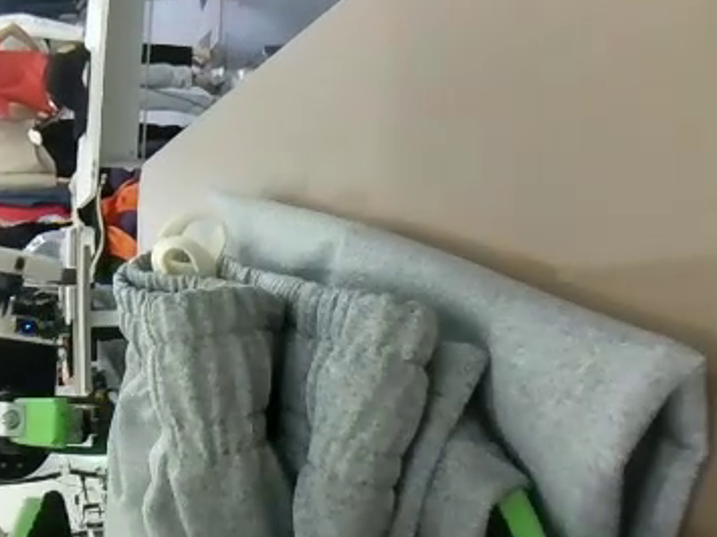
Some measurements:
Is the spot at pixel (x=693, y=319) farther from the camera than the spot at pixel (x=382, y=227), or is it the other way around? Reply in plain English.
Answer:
Of the two, the spot at pixel (x=693, y=319) and the spot at pixel (x=382, y=227), the farther is the spot at pixel (x=382, y=227).
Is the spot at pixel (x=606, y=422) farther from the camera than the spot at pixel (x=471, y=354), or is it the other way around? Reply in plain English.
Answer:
Of the two, the spot at pixel (x=606, y=422) and the spot at pixel (x=471, y=354), the farther is the spot at pixel (x=471, y=354).
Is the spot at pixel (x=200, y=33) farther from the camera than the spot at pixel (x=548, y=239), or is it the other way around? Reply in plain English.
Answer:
Of the two, the spot at pixel (x=200, y=33) and the spot at pixel (x=548, y=239), the farther is the spot at pixel (x=200, y=33).
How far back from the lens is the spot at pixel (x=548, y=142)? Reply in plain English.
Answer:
The distance from the camera to the spot at pixel (x=548, y=142) is 149 mm.
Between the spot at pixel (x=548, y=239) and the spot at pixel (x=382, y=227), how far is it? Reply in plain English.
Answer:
Measured point to point, the spot at pixel (x=382, y=227) and the spot at pixel (x=548, y=239) are 80 mm apart.
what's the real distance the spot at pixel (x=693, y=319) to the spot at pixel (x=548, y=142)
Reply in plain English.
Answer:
In the real scene, the spot at pixel (x=693, y=319) and the spot at pixel (x=548, y=142) are separated by 52 mm, point to point.
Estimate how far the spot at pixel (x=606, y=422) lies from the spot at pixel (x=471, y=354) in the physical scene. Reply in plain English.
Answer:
From the spot at pixel (x=471, y=354) to the spot at pixel (x=606, y=422) it is 32 mm.
